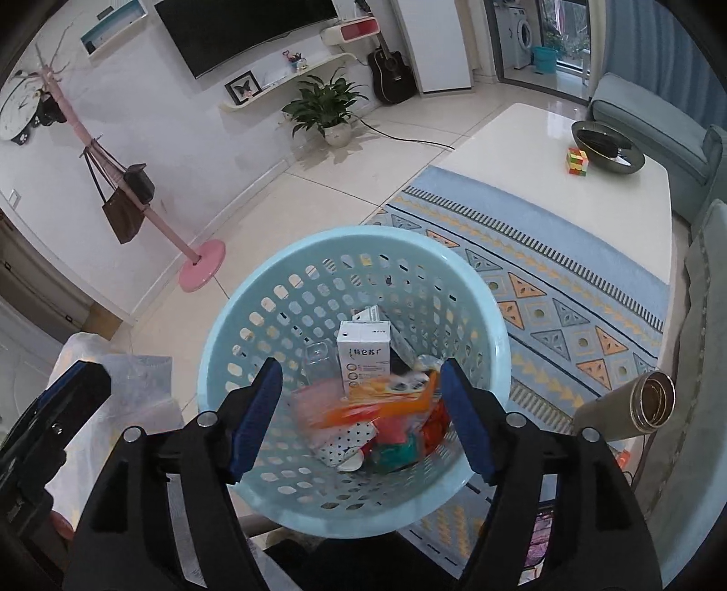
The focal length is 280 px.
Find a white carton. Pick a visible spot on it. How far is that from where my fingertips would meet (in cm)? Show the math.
Where the fingertips would meet: pixel (365, 373), depth ≈ 12.9 cm
White carton: pixel (365, 359), depth ≈ 27.9 cm
Forward = object depth - fingertip depth = 27.9 - 12.9 = 15.0 cm
Right of the fingertips ≈ 0.0 cm
Down from the fingertips ≈ 2.8 cm
Total distance = √(forward² + right² + down²) = √(15.0² + 0.0² + 2.8²) = 15.3 cm
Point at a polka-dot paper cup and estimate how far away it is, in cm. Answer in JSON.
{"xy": [346, 443], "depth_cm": 28.4}
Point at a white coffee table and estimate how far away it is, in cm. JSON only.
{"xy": [523, 155], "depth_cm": 61.3}
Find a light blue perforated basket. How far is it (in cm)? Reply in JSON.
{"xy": [236, 318], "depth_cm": 26.4}
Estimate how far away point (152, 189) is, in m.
1.011
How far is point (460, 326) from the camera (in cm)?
23.7
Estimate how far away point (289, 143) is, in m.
1.612
